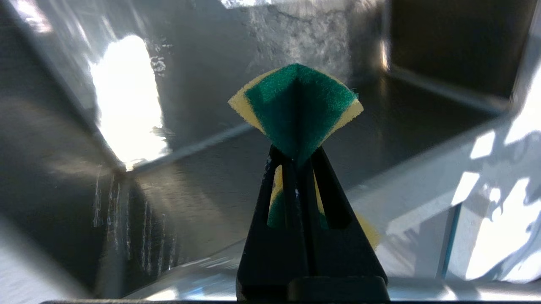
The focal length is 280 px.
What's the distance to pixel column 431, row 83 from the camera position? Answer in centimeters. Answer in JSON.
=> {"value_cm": 41.9}
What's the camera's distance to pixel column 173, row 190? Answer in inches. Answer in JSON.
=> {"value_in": 14.5}
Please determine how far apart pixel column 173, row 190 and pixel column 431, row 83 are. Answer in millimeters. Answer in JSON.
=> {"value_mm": 411}
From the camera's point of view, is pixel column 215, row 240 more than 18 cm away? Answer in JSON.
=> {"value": true}
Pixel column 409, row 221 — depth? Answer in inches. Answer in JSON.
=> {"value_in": 14.0}
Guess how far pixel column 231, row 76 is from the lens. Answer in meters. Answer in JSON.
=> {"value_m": 0.411}
